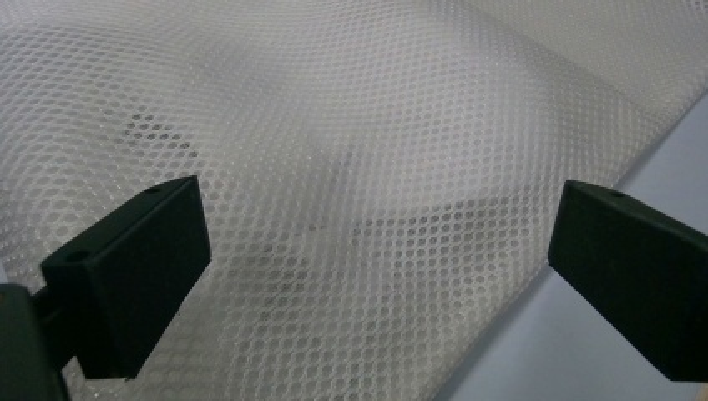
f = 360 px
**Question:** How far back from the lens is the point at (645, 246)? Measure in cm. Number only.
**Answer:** 7

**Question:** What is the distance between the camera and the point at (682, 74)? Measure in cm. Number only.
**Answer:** 19

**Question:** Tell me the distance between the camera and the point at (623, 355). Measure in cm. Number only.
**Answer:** 12

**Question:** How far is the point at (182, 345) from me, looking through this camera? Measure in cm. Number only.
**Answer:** 11

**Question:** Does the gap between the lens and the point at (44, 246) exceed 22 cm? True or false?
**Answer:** False

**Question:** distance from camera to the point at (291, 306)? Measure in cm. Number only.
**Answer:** 12

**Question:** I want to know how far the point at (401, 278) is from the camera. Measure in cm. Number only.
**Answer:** 13

